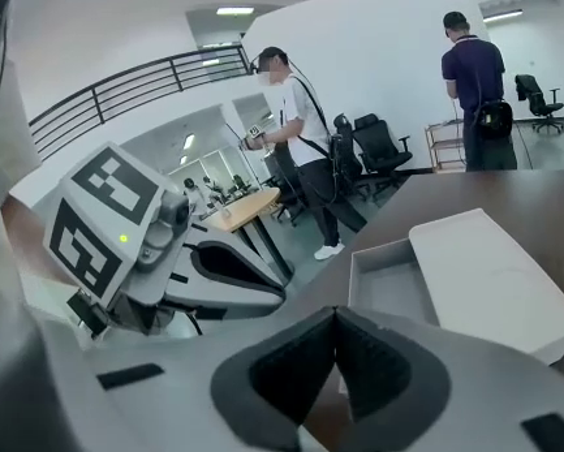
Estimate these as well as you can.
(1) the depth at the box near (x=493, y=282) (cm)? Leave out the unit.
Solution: 13.9
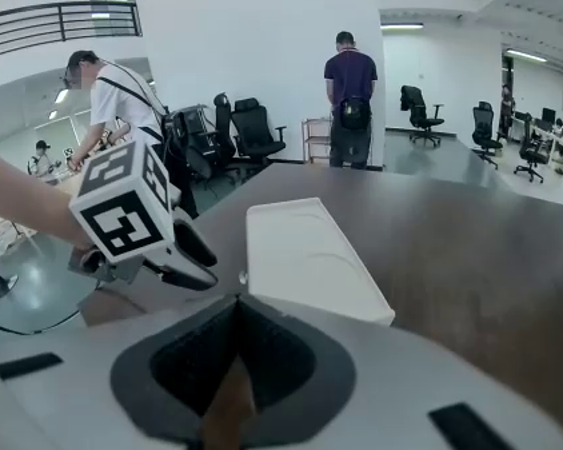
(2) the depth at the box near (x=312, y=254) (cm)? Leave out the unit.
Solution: 27.2
